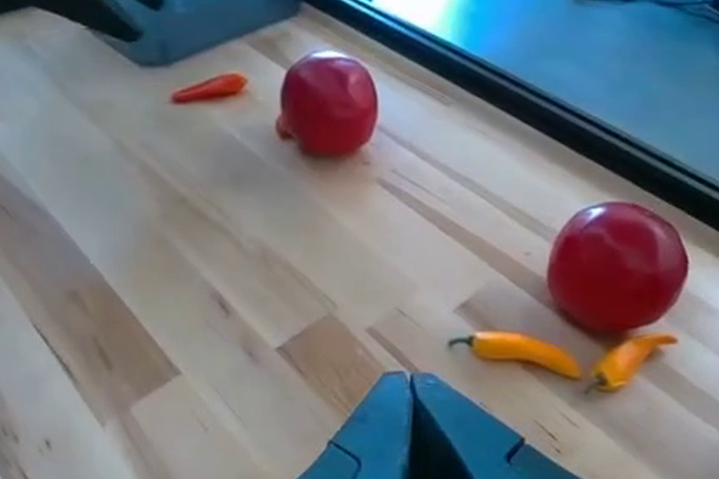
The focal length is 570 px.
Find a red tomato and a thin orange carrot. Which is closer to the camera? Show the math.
Red tomato: pixel (619, 264), depth ≈ 27.6 cm
Thin orange carrot: pixel (224, 84), depth ≈ 44.1 cm
Compare the depths: 27.6 < 44.1
Closer to the camera: red tomato
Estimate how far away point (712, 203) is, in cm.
36.6
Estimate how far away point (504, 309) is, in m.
0.32
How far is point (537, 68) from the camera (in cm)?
223.6
